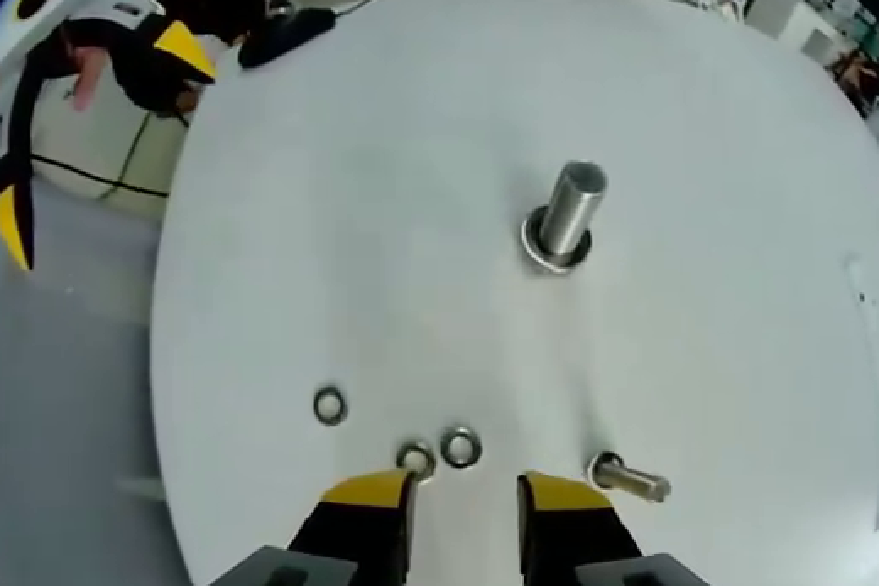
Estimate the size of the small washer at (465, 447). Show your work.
Real size ~ 1.9 cm
Endpoints: (440, 447), (482, 447)
Size in the image = 482 - 440 = 42 px
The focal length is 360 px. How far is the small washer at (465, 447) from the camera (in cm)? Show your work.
Distance = focal length * real size / size in the image = 360 * 1.9 / 42 = 16.3 cm
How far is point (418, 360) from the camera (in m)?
0.171
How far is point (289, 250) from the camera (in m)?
0.191
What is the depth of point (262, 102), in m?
0.235
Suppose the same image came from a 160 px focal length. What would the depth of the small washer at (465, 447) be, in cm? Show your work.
Distance = focal length * real size / size in the image = 160 * 1.9 / 42 = 7.2 cm
